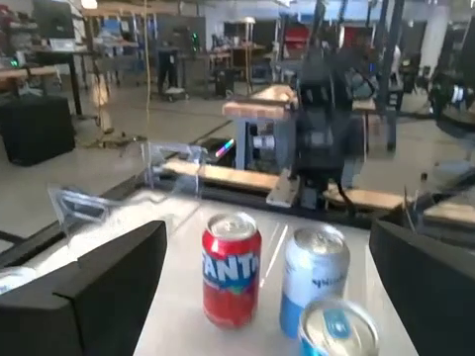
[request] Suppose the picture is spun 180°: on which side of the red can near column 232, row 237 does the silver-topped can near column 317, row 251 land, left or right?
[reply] Left.
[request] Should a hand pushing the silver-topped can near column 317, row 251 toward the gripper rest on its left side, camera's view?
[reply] No.
